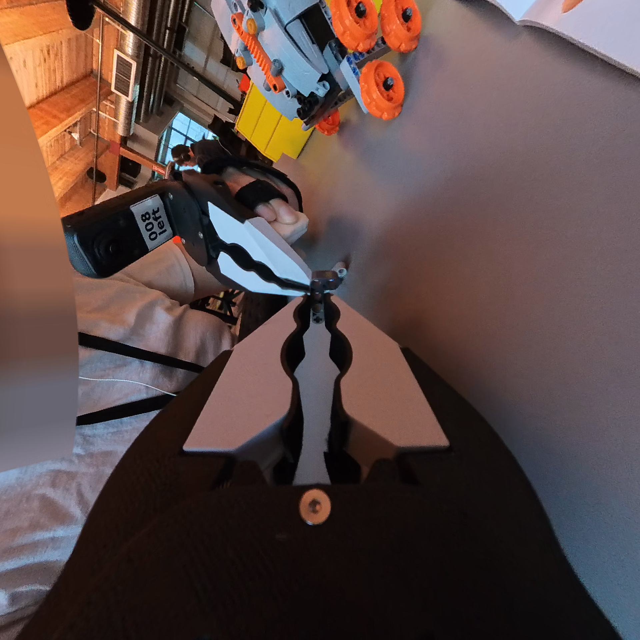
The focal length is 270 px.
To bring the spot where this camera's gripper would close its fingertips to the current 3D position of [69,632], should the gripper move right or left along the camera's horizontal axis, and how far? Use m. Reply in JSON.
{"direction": "left", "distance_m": 0.033}

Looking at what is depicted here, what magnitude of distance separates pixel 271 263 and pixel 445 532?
0.528 feet

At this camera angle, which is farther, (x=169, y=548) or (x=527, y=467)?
(x=527, y=467)

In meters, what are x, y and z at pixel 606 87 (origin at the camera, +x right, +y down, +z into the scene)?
(0.102, -0.083, 0.096)

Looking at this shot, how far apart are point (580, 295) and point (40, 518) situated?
0.405 m

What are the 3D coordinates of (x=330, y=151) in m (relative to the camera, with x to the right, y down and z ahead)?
(0.012, -0.203, 0.324)

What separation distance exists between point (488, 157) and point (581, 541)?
0.148m

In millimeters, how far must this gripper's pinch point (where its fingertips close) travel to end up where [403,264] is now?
54

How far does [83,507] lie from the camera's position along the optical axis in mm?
248

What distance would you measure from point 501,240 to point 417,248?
0.148ft

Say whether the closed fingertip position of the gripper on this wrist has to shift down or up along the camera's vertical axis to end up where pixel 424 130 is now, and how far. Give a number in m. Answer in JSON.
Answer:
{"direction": "up", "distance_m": 0.112}

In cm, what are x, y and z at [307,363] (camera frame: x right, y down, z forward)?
(-1.0, 3.5, 21.5)

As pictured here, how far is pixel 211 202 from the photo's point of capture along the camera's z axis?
0.193m

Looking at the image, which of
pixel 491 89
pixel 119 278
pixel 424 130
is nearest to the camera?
pixel 491 89

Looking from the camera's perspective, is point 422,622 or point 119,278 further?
point 119,278

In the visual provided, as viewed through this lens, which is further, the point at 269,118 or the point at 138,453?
the point at 269,118

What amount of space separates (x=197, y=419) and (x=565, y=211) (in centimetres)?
13.8

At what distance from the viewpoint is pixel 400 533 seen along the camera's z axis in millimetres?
47

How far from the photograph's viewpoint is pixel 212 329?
1.237 ft

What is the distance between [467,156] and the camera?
141 millimetres

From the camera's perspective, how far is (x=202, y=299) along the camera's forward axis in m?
0.482

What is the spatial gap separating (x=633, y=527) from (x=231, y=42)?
0.354 metres

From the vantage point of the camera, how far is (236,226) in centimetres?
18.7

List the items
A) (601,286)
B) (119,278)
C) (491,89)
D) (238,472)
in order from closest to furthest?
(238,472), (601,286), (491,89), (119,278)

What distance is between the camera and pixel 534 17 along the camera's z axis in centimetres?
12.4

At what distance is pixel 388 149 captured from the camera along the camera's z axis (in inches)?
8.22

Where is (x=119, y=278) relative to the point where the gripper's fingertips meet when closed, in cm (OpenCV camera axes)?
(-26.6, -4.3, 20.5)
